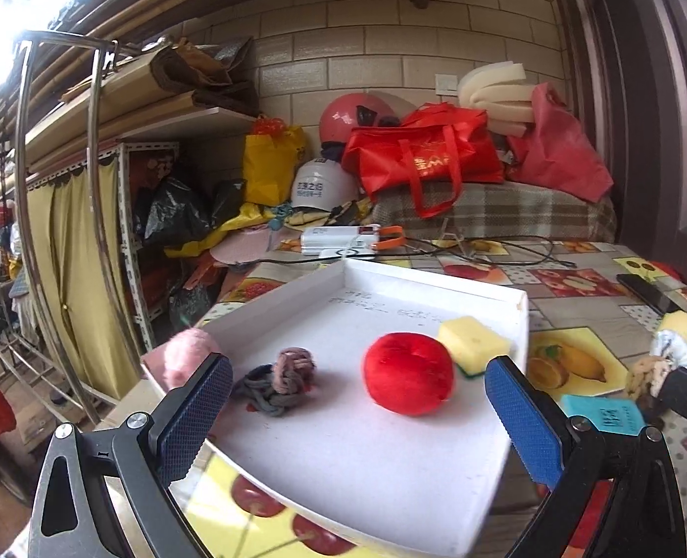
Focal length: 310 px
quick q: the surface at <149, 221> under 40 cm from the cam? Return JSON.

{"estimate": false}

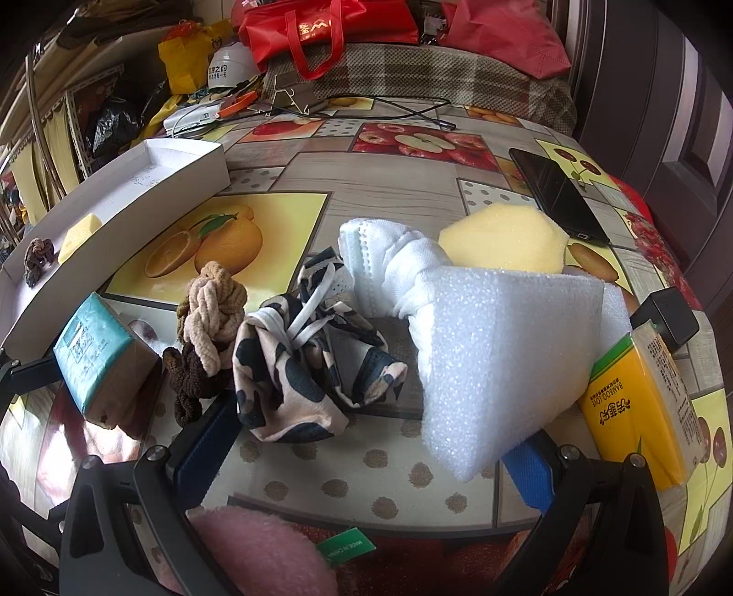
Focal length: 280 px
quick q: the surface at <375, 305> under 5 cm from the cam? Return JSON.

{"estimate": false}

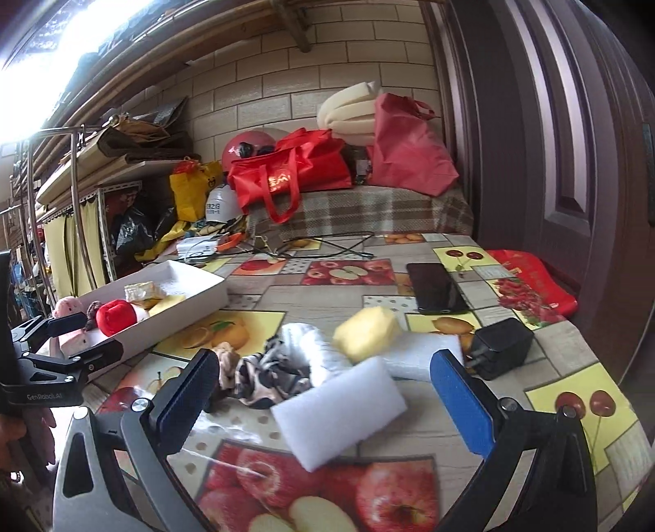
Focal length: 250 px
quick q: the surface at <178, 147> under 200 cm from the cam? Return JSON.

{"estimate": true}

